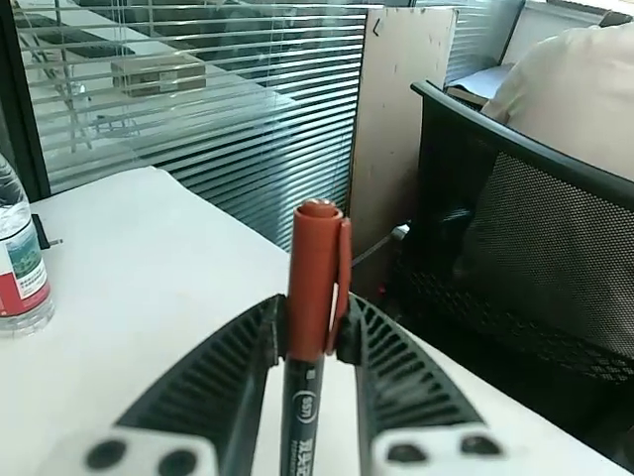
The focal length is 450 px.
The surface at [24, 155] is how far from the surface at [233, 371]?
It's about 635 mm.

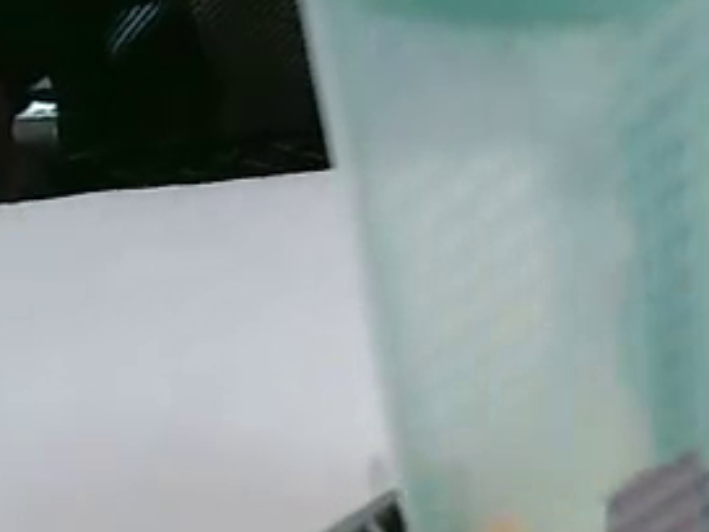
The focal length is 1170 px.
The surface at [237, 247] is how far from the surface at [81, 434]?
It's about 97 mm.

